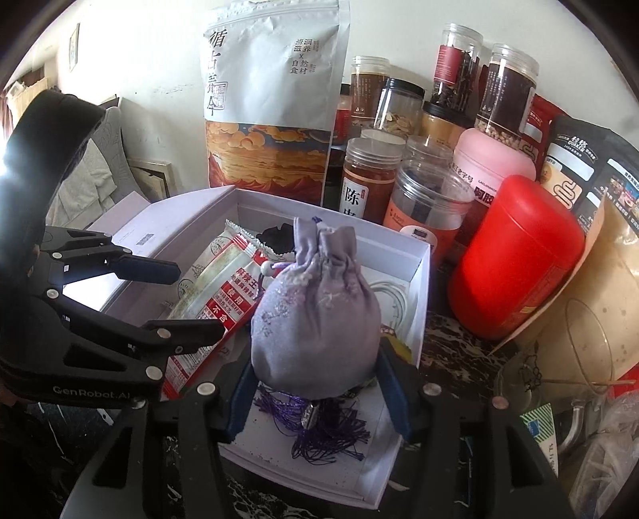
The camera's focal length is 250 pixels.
Q: Check whether pixel (264, 336) lies at a greater depth than pixel (228, 156). (Y/N)
A: N.
Q: How far away does pixel (397, 449) sit from the point where this was shot? A rough figure will do. Answer in a sentence.
A: Pixel (397, 449) has a depth from the camera of 10 cm.
Q: Pixel (427, 346) and pixel (224, 413): which one is nearer to the camera? Answer in a sentence.
A: When pixel (427, 346) and pixel (224, 413) are compared by distance to the camera, the closer is pixel (224, 413).
Q: Given 8 cm, is pixel (112, 250) nearer the camera than that? (Y/N)
A: N.
Q: I'd like to know the distance between pixel (397, 449) and pixel (264, 336). A rough figure will do. Answer in a sentence.
A: The actual distance between pixel (397, 449) and pixel (264, 336) is close to 9 cm.
